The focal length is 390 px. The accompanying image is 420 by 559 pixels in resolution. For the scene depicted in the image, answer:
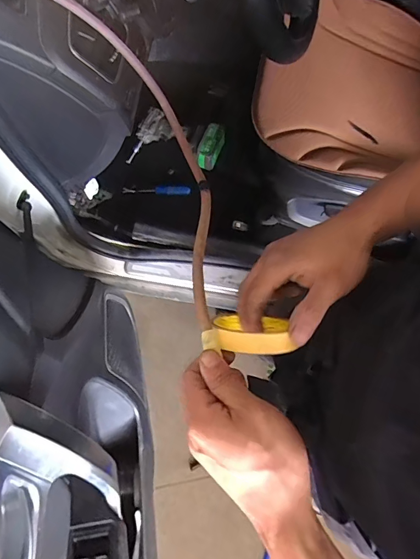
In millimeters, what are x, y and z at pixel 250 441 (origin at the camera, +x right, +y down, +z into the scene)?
(28, 113, 293)

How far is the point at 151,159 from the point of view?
43.73 inches

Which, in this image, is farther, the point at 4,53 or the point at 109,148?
the point at 109,148

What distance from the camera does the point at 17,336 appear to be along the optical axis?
0.413 meters

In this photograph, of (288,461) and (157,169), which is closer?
(288,461)

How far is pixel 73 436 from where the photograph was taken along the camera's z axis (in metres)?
0.450

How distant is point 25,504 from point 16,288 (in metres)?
0.210

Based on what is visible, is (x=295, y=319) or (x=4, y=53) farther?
(x=4, y=53)

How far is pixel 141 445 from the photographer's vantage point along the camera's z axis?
2.529 feet

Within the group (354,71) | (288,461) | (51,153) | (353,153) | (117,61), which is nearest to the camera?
(288,461)

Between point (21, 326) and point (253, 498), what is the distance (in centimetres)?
28.7

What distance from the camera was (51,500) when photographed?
0.523 metres

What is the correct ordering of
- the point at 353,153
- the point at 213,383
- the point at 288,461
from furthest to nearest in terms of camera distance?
the point at 353,153
the point at 213,383
the point at 288,461

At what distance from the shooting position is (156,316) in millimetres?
1428

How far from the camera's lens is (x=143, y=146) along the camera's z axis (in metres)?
1.091

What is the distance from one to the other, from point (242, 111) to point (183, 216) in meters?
0.377

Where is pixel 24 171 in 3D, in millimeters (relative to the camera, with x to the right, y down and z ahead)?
(-301, -177, 605)

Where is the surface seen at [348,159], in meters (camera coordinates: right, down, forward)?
(0.289, -0.254, 0.800)

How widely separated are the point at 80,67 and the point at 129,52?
6.5 cm

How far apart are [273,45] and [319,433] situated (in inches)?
19.41

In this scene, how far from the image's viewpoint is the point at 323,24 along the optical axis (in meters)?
0.826

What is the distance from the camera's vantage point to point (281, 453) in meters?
0.294

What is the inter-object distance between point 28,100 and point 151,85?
16.3cm
